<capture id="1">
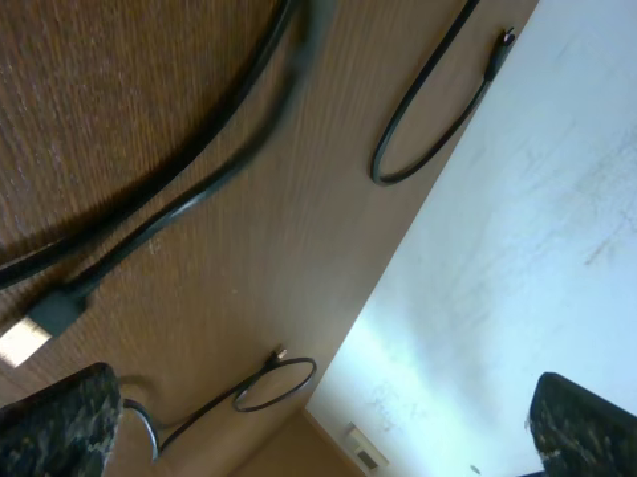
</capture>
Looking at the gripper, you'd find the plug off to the left in this shot.
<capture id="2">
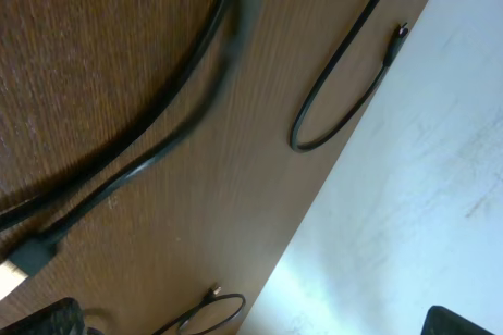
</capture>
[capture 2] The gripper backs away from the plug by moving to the right.
